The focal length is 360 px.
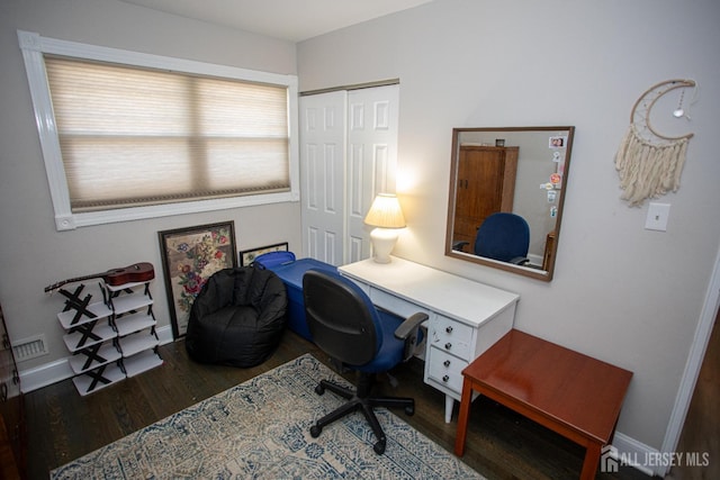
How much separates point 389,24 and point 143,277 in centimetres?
242

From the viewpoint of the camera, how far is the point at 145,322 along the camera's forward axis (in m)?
2.55

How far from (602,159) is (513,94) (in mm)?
583

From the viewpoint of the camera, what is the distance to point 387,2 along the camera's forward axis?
2295 millimetres

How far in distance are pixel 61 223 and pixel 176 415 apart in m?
1.41

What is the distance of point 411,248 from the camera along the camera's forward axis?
9.06ft

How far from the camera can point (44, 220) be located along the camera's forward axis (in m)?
2.26

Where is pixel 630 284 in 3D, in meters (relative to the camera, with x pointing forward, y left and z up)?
(1.78, -1.33, -0.22)

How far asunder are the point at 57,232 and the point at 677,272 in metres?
3.45

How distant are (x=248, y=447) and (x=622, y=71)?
2624mm

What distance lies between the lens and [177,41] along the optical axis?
259 centimetres

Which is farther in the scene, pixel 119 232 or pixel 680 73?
pixel 119 232

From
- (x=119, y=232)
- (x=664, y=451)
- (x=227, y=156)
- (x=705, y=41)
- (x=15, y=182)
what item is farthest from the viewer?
(x=227, y=156)

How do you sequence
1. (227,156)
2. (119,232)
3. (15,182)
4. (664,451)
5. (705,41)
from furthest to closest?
(227,156), (119,232), (15,182), (664,451), (705,41)

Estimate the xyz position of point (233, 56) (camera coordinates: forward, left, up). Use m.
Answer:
(2.88, 1.01, 1.46)

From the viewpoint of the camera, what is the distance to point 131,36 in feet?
7.86

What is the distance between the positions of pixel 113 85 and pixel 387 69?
1862 millimetres

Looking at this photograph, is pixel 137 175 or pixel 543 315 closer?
pixel 543 315

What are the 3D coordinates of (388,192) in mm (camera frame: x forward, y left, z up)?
(2812, -223, 368)

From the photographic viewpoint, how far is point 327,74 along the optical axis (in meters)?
3.03

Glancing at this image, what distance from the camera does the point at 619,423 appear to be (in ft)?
6.30

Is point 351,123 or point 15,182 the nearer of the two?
point 15,182

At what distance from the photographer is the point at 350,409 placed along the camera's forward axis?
208 centimetres
